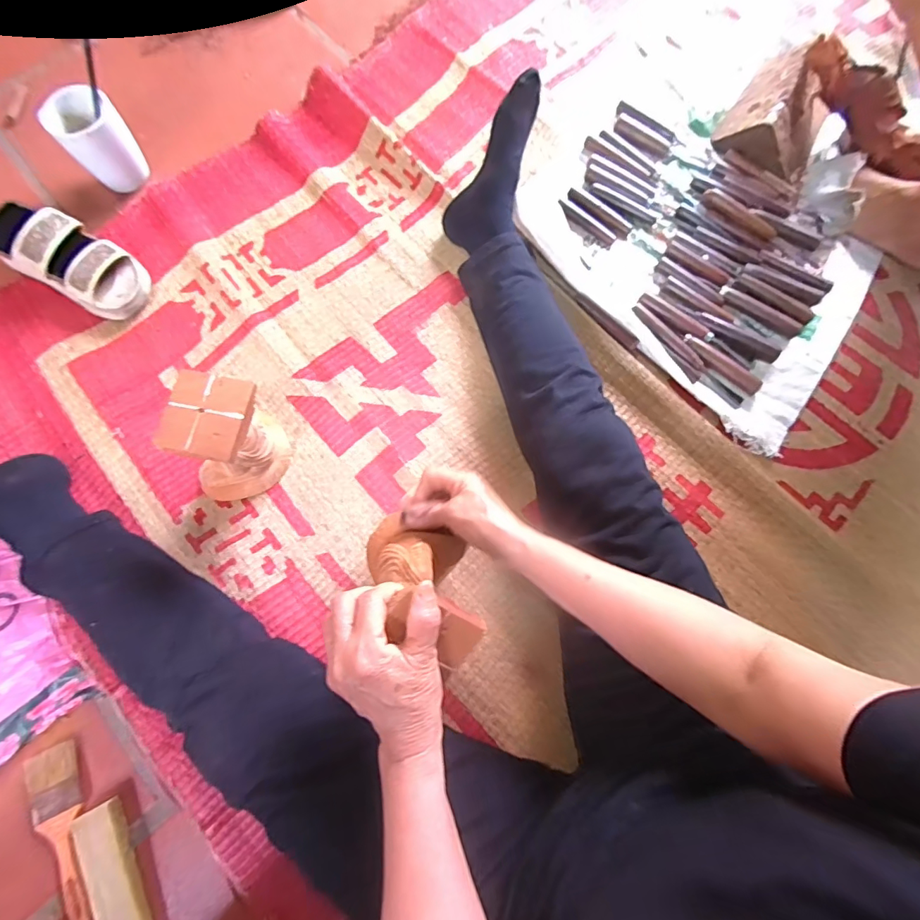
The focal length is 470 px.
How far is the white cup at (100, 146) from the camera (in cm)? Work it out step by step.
Edge pixels: (53, 91), (146, 184)
Real size ~ 18.1 cm
Apparent size = sqrt((146 - 53)**2 + (184 - 91)**2) = 132 px
Depth = focal length * real size / apparent size = 470 * 18.1 / 132 = 64.4 cm
